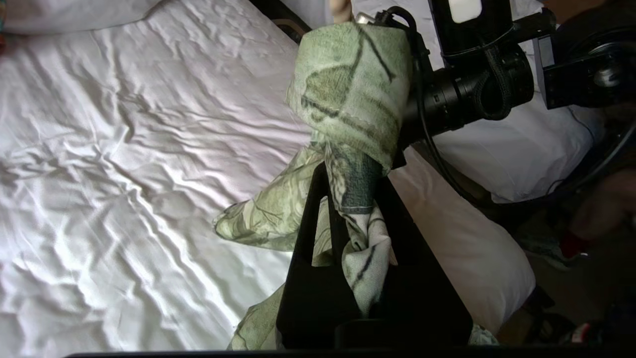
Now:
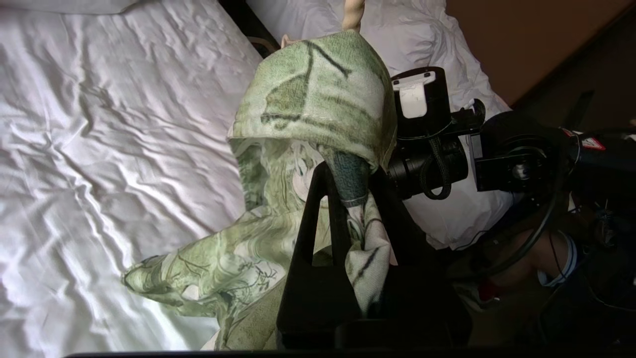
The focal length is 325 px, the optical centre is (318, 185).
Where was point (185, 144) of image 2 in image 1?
[222, 135]
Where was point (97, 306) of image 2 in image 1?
[164, 302]
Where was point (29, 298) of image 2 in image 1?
[103, 301]
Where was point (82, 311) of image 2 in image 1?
[151, 308]
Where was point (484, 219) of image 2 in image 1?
[558, 167]
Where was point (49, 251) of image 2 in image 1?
[113, 255]
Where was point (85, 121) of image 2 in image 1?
[126, 128]
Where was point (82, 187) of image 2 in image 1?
[133, 191]
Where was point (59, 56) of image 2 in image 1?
[95, 71]
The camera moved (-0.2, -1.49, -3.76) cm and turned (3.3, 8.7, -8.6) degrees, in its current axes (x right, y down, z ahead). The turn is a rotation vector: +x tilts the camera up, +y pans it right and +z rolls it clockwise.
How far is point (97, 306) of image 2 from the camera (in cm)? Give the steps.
Match in image 1: (164, 302)
Lens distortion: small
With the camera's turn undone = (164, 302) rotated by (-3.3, -8.7, 8.6) degrees = (74, 305)
Parallax in x = 74 - 97 = -23 px
Pixels from centre = 74 - 318 = -244 px
Depth = (focal length * move right - pixels from centre * move ahead) / parallax = (325 * (-0.2) - (-244) * (-3.76)) / (-23) = (-65 - 917.44) / (-23) = -982.44 / (-23) = 42.7 cm
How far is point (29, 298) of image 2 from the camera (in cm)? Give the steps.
Match in image 1: (103, 301)
Lens distortion: small
With the camera's turn undone = (103, 301) rotated by (-3.3, -8.7, 8.6) degrees = (-2, 296)
Parallax in x = -2 - 29 = -31 px
Pixels from centre = -2 - 318 = -320 px
Depth = (focal length * move right - pixels from centre * move ahead) / parallax = (325 * (-0.2) - (-320) * (-3.76)) / (-31) = (-65 - 1203.2) / (-31) = -1268.2 / (-31) = 40.9 cm
